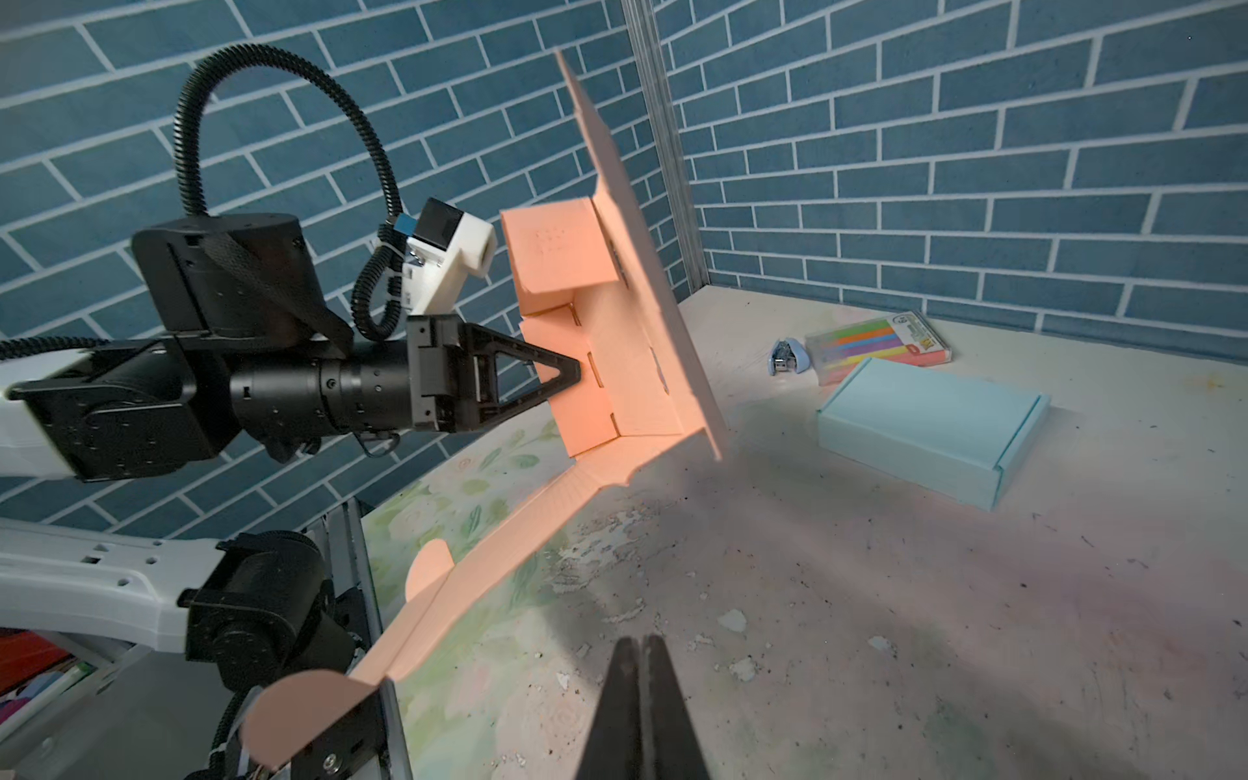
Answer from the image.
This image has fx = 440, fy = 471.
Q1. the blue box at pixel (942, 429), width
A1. 110 mm

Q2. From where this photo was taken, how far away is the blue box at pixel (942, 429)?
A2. 378 mm

